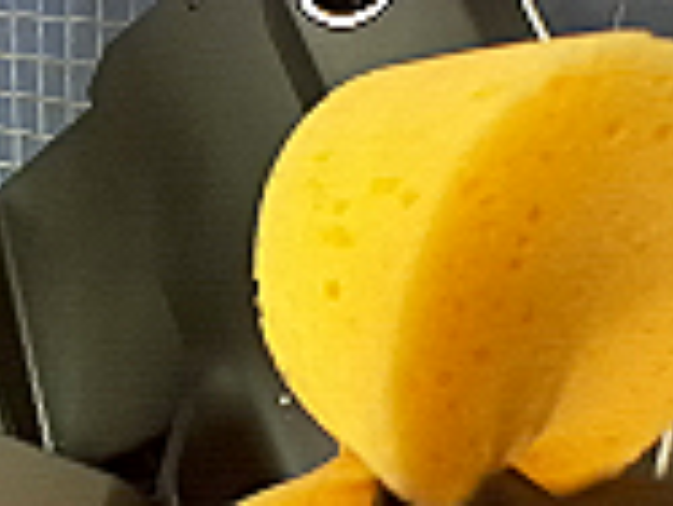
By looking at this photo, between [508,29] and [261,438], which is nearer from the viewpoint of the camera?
[508,29]

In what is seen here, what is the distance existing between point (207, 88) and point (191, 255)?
92 millimetres

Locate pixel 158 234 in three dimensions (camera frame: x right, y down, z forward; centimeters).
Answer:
(-10.5, -1.1, 28.1)

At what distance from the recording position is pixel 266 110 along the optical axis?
0.24m

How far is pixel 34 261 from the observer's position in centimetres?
37.8

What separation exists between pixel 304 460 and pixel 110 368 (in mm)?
169

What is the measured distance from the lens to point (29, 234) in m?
0.38

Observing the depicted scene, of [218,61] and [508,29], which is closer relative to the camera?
[508,29]

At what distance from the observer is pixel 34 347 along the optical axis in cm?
37.4

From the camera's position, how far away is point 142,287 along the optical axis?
326mm

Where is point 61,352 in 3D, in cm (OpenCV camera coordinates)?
(-20.8, 7.6, 36.0)

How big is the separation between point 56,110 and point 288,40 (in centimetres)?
57.2

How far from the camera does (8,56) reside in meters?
0.67

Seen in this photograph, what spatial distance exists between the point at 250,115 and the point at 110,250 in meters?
0.17

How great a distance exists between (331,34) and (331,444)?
7.99 inches

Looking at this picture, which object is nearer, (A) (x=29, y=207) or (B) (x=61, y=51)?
(A) (x=29, y=207)

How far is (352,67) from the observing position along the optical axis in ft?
0.70

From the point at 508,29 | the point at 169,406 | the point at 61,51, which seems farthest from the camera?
the point at 61,51

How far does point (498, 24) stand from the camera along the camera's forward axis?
0.19 m

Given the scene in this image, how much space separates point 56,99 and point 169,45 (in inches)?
19.82

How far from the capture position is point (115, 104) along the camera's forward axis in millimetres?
283

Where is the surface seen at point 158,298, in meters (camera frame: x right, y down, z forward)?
(-0.120, 0.031, 0.320)

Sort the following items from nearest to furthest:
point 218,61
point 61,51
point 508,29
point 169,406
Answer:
point 508,29 → point 218,61 → point 169,406 → point 61,51
